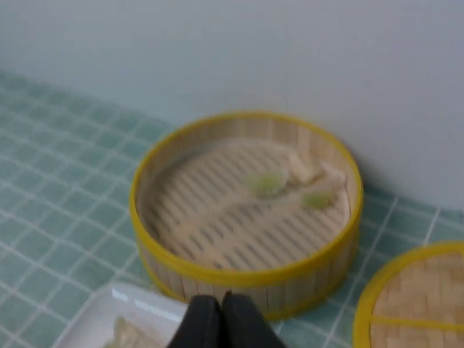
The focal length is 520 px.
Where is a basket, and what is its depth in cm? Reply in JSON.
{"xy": [246, 275], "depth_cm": 48.2}
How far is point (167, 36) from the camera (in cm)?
65.1
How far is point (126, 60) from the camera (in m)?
0.72
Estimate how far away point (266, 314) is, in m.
0.52
